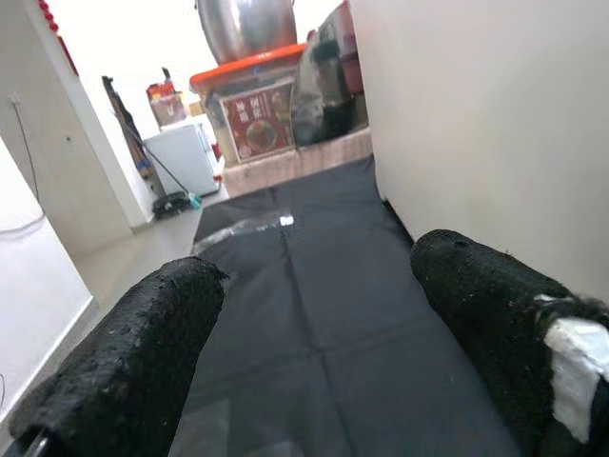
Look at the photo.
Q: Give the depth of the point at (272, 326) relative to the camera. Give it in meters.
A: The camera is 0.345 meters from the point at (272, 326).
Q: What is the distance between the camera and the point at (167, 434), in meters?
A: 0.069 meters from the camera.
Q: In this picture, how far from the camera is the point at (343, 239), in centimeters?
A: Maybe 46.8 centimeters.
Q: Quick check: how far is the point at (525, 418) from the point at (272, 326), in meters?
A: roughly 0.291 meters
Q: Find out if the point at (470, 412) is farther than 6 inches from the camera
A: Yes.
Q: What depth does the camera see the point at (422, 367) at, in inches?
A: It's 10.1 inches away.
